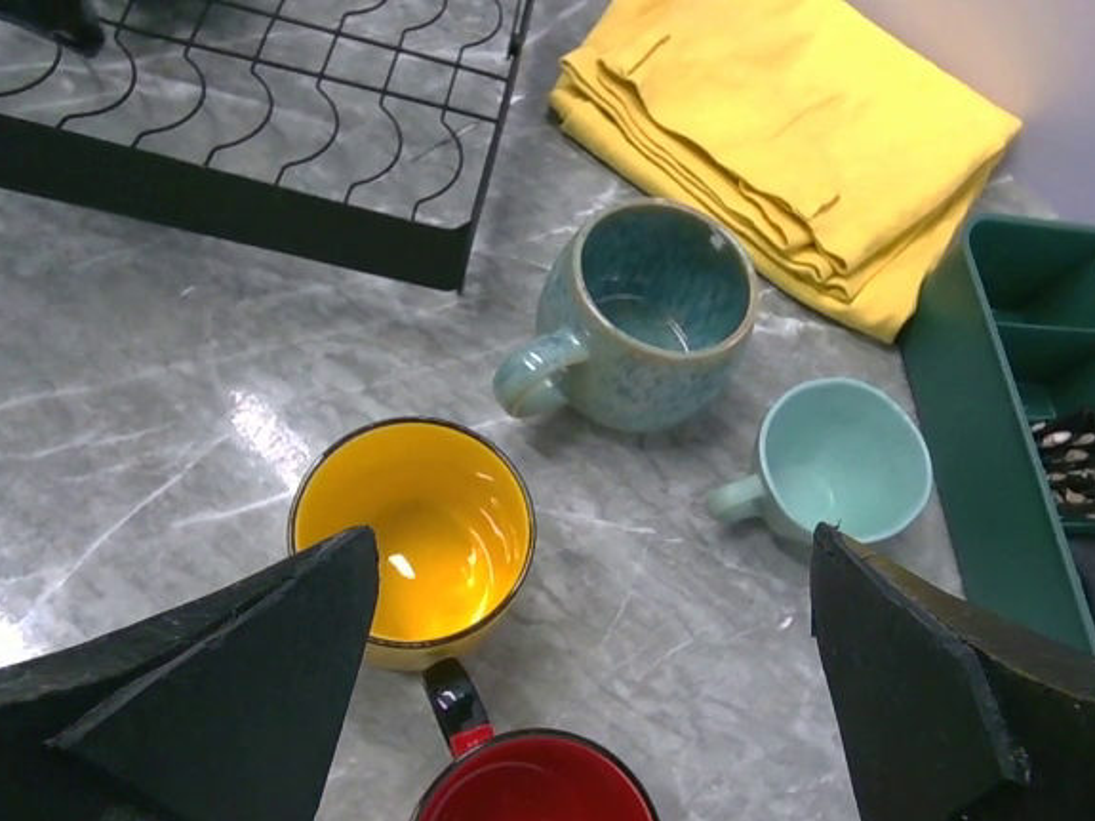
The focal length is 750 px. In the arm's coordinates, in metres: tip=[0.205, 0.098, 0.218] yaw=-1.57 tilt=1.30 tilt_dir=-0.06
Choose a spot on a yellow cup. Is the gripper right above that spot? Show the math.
Yellow cup: pixel (442, 500)
Spot straight below the gripper: (500, 681)
Offset right in the picture ~ -0.034 m
Offset up in the picture ~ 0.073 m
Picture right, in the arm's axes = (cos(yaw), sin(yaw)) = (cos(-1.57), sin(-1.57)) = (0.001, -1.000)
Picture up, in the arm's axes = (-sin(yaw), cos(yaw)) = (1.000, 0.001)
Move = offset right * picture right + offset up * picture up = -0.034 * (0.001, -1.000) + 0.073 * (1.000, 0.001) = (0.073, 0.034) m
New position = tip + move = (0.205, 0.098) + (0.073, 0.034) = (0.278, 0.132) m
Distance to move = sqrt(0.073**2 + 0.034**2) = 0.081 m
Lined up (within 0.02 m)? 0.081 >= 0.02, so no
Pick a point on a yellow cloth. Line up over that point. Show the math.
Yellow cloth: pixel (777, 115)
Spot straight below the gripper: (500, 681)
Offset right in the picture ~ 0.154 m
Offset up in the picture ~ 0.362 m
Picture right, in the arm's axes = (cos(yaw), sin(yaw)) = (cos(-1.57), sin(-1.57)) = (0.001, -1.000)
Picture up, in the arm's axes = (-sin(yaw), cos(yaw)) = (1.000, 0.001)
Move = offset right * picture right + offset up * picture up = 0.154 * (0.001, -1.000) + 0.362 * (1.000, 0.001) = (0.362, -0.154) m
New position = tip + move = (0.205, 0.098) + (0.362, -0.154) = (0.567, -0.056) m
Distance to move = sqrt(0.362**2 + (-0.154)**2) = 0.393 m
Lined up to begin with (within 0.02 m)? 0.393 >= 0.02, so no
